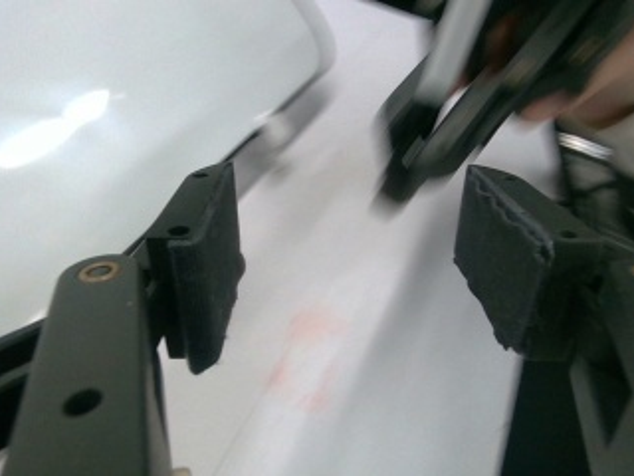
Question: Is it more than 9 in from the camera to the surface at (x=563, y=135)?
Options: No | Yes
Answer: Yes

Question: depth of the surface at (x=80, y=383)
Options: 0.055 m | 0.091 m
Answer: 0.055 m

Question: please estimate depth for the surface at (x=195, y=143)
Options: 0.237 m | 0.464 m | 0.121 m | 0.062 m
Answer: 0.237 m

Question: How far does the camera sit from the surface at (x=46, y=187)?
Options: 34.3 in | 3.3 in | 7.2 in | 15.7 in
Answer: 7.2 in

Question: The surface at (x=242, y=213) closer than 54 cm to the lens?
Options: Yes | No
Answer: Yes

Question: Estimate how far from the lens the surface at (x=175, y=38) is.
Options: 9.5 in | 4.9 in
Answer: 9.5 in

